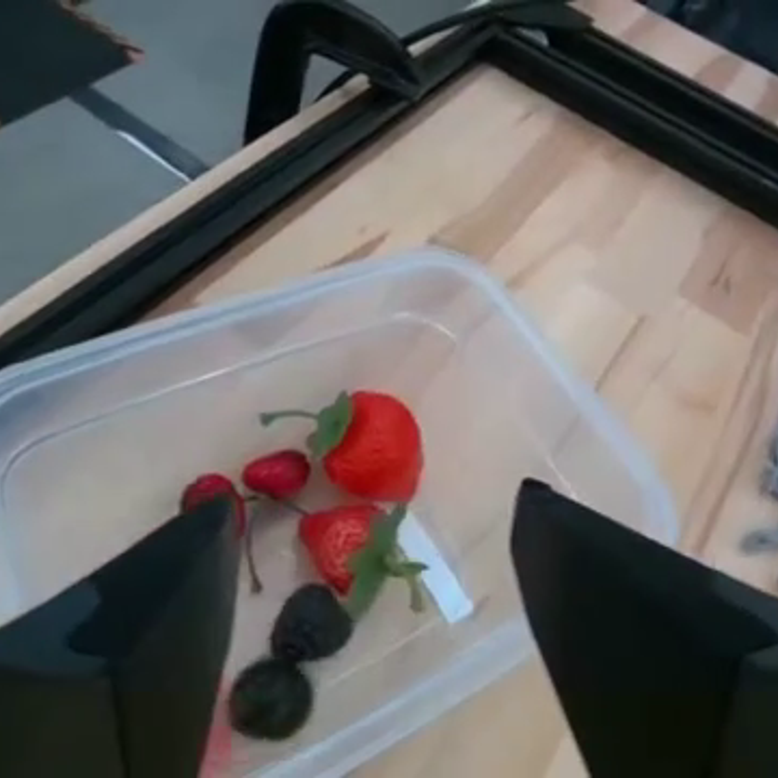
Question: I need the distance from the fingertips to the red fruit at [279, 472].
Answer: 15 cm

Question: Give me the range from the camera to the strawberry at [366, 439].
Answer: 26 cm

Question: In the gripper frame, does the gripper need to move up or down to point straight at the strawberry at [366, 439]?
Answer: down

